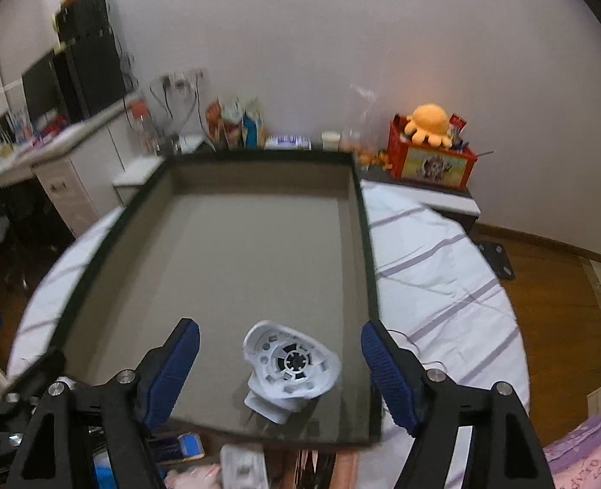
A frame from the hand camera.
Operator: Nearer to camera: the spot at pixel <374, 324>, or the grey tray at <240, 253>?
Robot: spot at pixel <374, 324>
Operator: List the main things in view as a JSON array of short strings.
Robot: ["black gripper fingers with blue pads", "large grey container with dark rim", "white plastic object with a round dark centre", "striped white cloth", "red box", "orange plush-like toy", "white desk", "dark electronic equipment", "clear bottle with a reddish cap", "power plugs and cables", "colourful packets", "wooden floor"]
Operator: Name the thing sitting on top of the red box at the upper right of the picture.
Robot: An orange octopus-like toy
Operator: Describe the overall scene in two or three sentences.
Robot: A robot gripper with two blue-padded black fingers hovers over a large, shallow grey container with a dark rim, which holds a single white plastic object. The container rests on a white cloth with grey stripes. Behind it are a pale wall, a desk with dark electronic equipment, and a row of assorted small items.
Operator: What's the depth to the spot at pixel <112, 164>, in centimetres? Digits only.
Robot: 88.7
